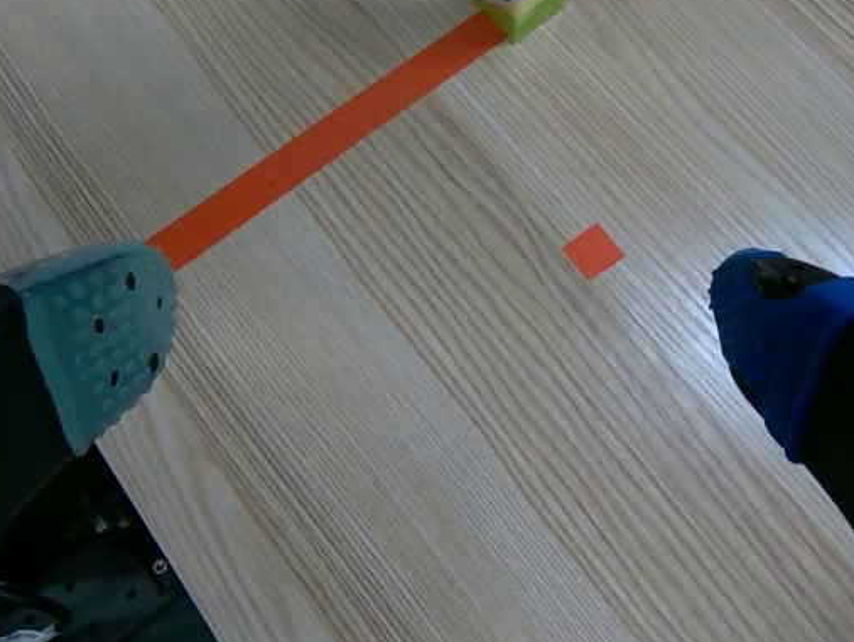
(1) Report the depth value at the red square at (593, 250).
Solution: 11.3 inches.
(2) How wide should I open the fingers to get around the red square at (593, 250)?
Solution: 0.8 inches.
